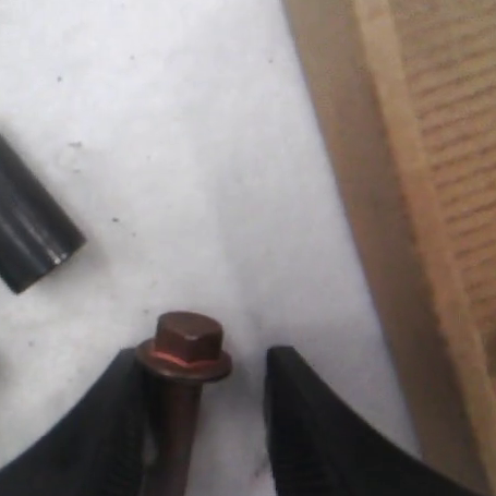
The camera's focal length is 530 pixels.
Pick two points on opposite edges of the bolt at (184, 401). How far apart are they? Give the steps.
Actual size ≈ 4.0 cm
Endpoints: (184, 312), (185, 487)
Apparent size = √((185 − 184)² + (487 − 312)²) = 175 px
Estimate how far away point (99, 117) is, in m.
0.12
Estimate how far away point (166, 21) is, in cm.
11.4
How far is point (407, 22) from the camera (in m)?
0.12
